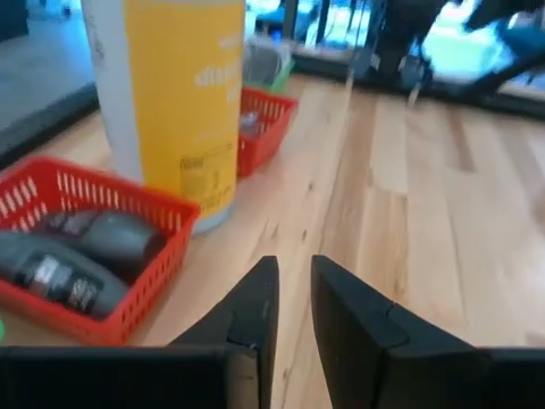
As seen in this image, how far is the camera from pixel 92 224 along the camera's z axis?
263 millimetres

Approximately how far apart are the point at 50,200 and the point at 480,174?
46.9cm

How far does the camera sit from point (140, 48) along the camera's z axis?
0.717ft

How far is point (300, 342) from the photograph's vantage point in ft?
0.840

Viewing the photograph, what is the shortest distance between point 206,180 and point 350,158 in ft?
0.721

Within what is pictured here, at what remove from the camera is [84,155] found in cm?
40.4

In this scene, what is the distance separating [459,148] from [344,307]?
49.8 centimetres

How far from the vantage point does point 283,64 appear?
1.669ft

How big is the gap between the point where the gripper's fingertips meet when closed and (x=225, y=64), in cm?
18.6

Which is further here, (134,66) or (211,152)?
(211,152)

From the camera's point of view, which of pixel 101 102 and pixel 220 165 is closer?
pixel 101 102

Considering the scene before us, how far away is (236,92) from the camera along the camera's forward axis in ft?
0.909

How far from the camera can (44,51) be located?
2940mm

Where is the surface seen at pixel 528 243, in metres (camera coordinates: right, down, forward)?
(0.252, 0.039, 0.363)

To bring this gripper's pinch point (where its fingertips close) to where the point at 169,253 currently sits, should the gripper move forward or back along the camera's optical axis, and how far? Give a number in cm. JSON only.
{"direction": "forward", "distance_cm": 13.7}

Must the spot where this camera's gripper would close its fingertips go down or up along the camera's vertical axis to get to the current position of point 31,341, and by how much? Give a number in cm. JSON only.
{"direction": "down", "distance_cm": 6.9}

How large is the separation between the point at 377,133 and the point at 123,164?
35.5cm

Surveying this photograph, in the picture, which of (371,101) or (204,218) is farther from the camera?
(371,101)

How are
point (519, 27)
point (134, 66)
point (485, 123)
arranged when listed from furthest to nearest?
point (519, 27) > point (485, 123) > point (134, 66)

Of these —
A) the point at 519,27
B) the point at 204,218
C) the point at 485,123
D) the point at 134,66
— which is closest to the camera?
the point at 134,66

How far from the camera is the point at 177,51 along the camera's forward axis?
0.735 feet

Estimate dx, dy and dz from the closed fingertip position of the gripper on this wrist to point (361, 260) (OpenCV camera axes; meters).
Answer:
(0.070, 0.029, 0.213)

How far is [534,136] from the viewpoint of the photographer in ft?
1.815

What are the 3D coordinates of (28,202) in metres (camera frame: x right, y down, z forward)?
(-0.197, -0.001, 0.291)

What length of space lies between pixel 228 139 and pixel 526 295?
28.0cm

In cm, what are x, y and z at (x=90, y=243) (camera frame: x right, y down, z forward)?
(-12.7, 2.7, 25.3)

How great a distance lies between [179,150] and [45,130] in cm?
24.1
